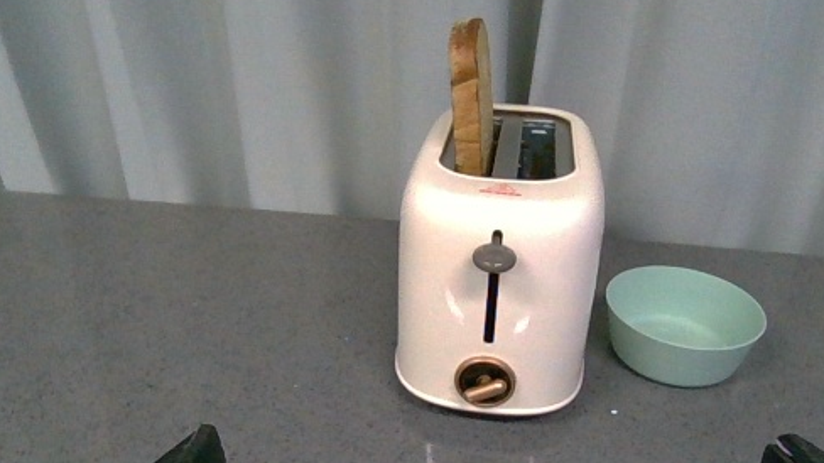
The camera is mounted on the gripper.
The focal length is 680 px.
### Which of the cream two-slot toaster or the mint green round bowl is the shorter distance from the camera?
the cream two-slot toaster

### Give your best guess for how wide the mint green round bowl is.
about 0.116 m

### How far from the mint green round bowl @ [686, 323] is the cream two-slot toaster @ [493, 294]?
about 0.248 m

